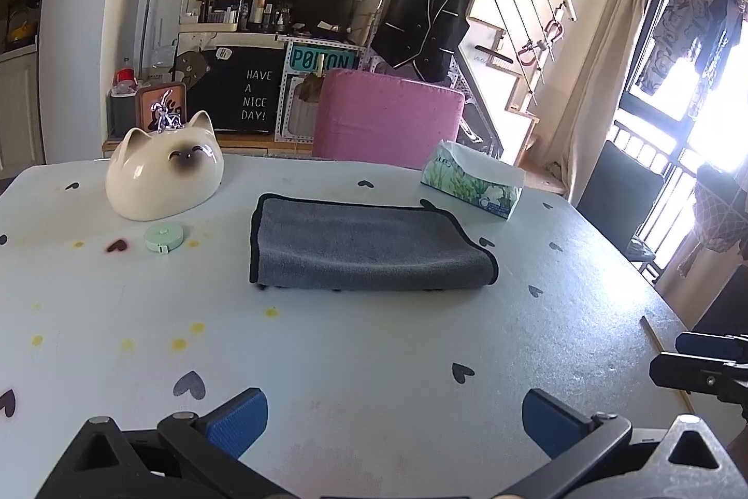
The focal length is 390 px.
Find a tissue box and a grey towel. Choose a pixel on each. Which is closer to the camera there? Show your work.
Tissue box: pixel (457, 170), depth: about 63.0 cm
Grey towel: pixel (305, 243), depth: about 44.8 cm
Comparison: 44.8 < 63.0
Closer to the camera: grey towel
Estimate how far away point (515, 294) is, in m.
0.497
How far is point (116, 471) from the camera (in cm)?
5.9
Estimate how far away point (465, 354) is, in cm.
39.1
